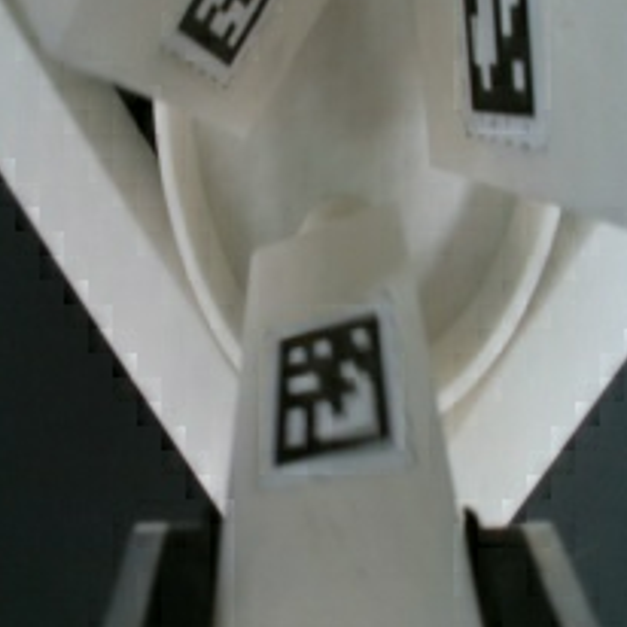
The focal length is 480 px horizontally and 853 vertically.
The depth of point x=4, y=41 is 11.6 centimetres.
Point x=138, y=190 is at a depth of 12.7 centimetres.
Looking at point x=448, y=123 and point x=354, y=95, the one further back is point x=354, y=95.
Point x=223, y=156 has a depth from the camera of 13.5 centimetres.
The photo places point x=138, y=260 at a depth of 12.2 centimetres.
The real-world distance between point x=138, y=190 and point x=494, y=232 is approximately 9.6 centimetres.
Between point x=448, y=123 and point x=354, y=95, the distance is 3.5 centimetres.
